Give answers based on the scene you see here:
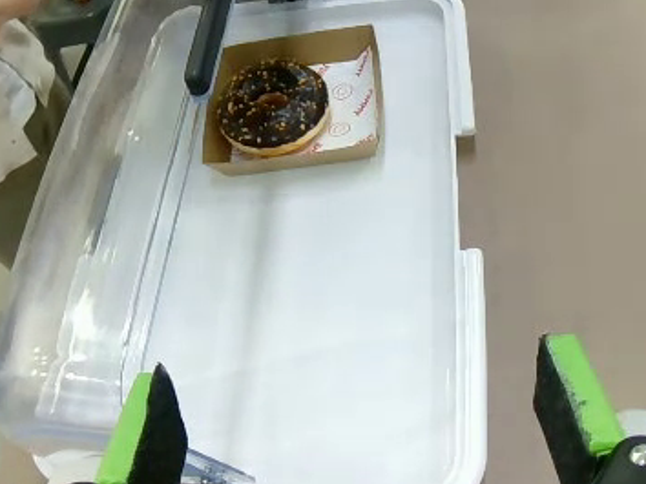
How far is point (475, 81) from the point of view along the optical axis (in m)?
0.534

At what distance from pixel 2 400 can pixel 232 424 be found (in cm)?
16.3

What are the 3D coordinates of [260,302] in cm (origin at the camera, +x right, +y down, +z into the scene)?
(-4.4, 4.3, 46.7)

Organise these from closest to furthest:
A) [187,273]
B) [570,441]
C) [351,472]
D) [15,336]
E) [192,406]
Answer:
[570,441] → [15,336] → [351,472] → [192,406] → [187,273]

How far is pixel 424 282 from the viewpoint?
45.1 centimetres

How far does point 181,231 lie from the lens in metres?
0.510

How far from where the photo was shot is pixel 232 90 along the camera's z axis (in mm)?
541

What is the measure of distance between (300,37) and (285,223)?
6.90 inches

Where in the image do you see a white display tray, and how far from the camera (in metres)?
(316,349), 0.442 metres

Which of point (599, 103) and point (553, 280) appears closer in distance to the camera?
point (553, 280)

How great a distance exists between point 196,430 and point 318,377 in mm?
90

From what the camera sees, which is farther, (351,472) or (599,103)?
(599,103)

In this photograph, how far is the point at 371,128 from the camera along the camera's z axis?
519mm

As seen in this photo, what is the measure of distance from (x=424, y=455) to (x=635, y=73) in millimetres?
357

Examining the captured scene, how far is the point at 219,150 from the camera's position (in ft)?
1.725

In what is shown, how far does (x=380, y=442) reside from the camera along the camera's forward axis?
40.3 centimetres

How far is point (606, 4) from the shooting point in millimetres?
550

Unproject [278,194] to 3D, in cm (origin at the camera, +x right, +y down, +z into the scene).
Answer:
(-3.4, -3.6, 50.9)
